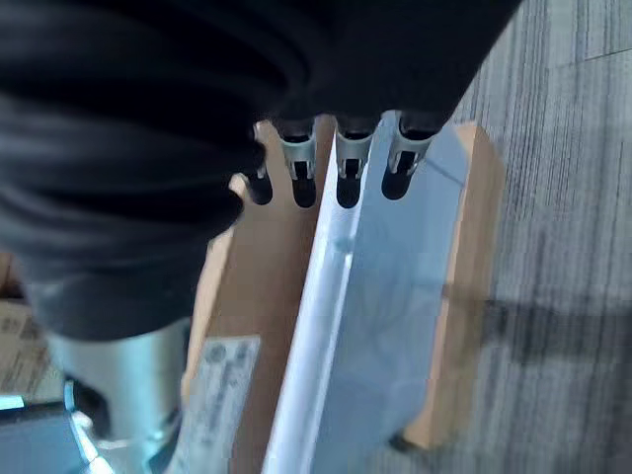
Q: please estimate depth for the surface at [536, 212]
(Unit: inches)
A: 21.5 in.
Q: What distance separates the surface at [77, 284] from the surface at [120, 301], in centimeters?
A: 1.0 cm.
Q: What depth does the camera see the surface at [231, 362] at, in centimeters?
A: 26.4 cm.
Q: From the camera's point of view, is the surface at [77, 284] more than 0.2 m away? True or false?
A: False.
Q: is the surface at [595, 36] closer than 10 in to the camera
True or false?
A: False.
